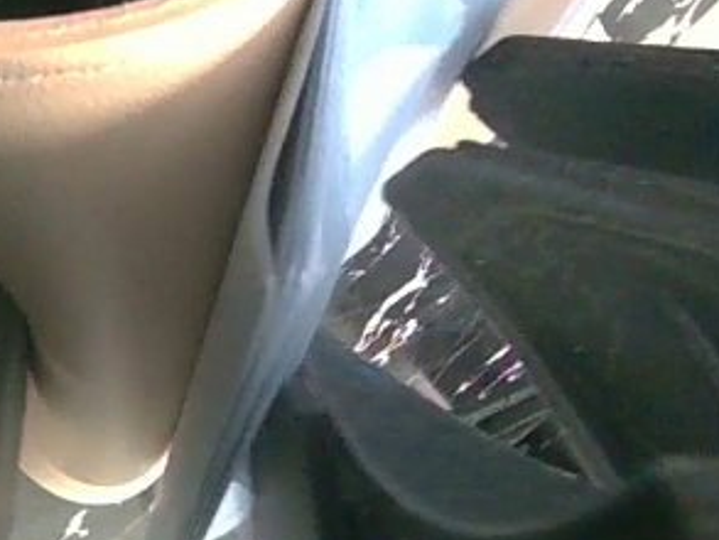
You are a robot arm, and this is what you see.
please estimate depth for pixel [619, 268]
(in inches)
5.5 in
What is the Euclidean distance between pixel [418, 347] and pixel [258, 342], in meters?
0.226 m
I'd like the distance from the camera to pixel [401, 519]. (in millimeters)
64 mm
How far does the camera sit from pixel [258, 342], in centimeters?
11.2 cm
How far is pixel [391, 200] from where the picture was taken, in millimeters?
154 mm
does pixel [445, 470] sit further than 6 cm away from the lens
Yes
